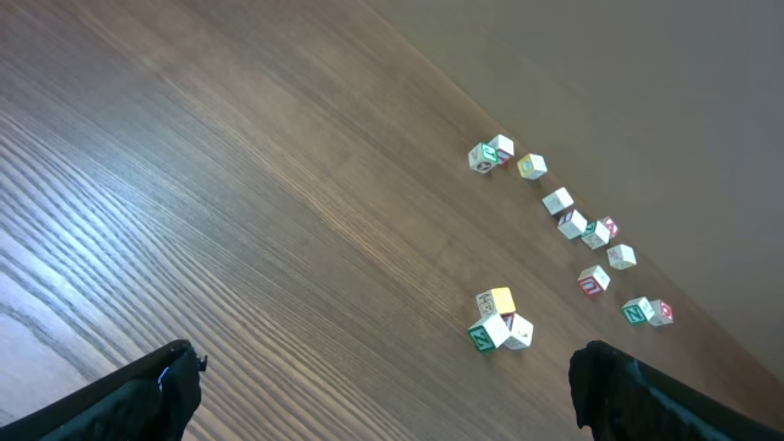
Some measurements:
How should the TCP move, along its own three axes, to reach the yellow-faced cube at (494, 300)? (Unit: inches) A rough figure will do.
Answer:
Go 5 in right, 8 in down and 12 in forward.
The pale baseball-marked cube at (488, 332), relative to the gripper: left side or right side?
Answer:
Easy: right.
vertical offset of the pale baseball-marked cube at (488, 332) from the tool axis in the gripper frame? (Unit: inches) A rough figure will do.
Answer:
Move 9 in down.
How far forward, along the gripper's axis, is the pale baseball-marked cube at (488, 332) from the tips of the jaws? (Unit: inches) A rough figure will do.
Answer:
About 11 in.
